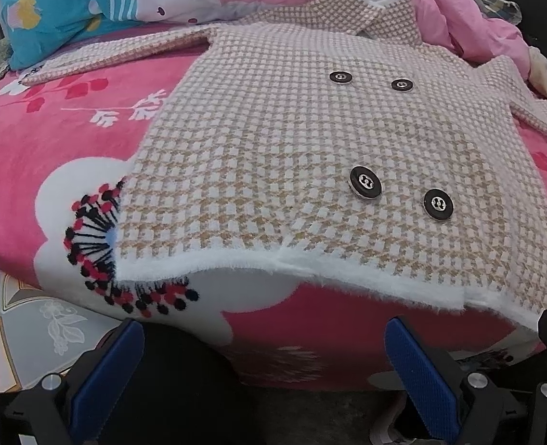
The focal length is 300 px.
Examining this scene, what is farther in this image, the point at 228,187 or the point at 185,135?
the point at 185,135

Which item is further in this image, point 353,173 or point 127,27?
point 127,27

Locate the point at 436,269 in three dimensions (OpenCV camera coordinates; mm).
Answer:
(118, 32, 188)

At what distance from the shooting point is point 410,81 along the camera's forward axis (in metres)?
0.31

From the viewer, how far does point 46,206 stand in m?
0.22

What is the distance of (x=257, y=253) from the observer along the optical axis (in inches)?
7.33

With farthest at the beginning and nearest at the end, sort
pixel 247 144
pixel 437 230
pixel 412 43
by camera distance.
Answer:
pixel 412 43, pixel 247 144, pixel 437 230

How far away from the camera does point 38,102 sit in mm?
342

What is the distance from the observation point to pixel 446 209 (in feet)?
0.69

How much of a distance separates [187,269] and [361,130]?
19.8 cm

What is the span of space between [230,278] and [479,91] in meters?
0.44

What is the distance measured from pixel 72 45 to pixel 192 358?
0.81 metres

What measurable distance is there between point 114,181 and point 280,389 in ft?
1.83

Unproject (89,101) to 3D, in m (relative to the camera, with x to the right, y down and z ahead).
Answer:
(-0.248, -0.170, 0.322)

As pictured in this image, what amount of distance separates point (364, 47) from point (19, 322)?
583 millimetres

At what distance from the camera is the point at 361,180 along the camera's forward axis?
21.5cm

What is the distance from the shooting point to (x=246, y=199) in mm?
205

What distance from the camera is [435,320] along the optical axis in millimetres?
210

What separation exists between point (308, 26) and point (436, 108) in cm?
34.4

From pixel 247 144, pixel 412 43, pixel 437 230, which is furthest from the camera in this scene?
pixel 412 43

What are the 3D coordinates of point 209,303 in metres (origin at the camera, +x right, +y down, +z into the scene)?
(-0.049, 0.062, 0.216)

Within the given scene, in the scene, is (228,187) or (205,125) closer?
(228,187)

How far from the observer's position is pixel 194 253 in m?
0.18
